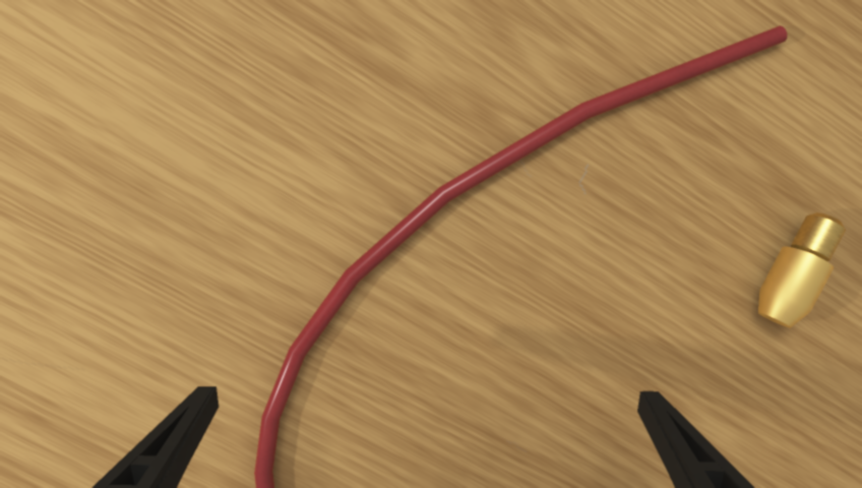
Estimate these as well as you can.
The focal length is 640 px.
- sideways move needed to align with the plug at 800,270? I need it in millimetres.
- right: 114 millimetres
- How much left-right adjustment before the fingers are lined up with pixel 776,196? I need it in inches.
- right: 4.4 inches
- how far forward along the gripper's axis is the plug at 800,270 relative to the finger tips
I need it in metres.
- 0.059 metres
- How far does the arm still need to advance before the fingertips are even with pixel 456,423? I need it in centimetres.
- 4.7 centimetres
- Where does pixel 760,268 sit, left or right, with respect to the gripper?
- right
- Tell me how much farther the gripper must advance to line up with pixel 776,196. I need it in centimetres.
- 7.9 centimetres
